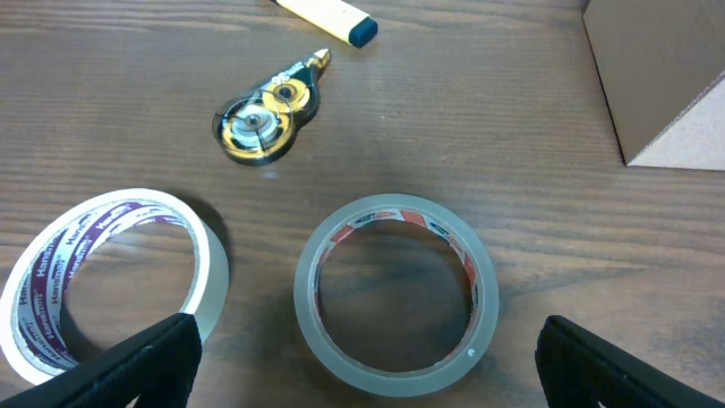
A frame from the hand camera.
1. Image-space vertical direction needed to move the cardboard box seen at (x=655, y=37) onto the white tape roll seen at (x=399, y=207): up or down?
Down.
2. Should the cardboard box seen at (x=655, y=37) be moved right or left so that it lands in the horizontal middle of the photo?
Left.
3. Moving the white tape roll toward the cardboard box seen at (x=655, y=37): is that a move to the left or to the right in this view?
Right.
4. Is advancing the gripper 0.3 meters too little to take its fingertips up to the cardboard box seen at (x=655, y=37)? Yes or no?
No.
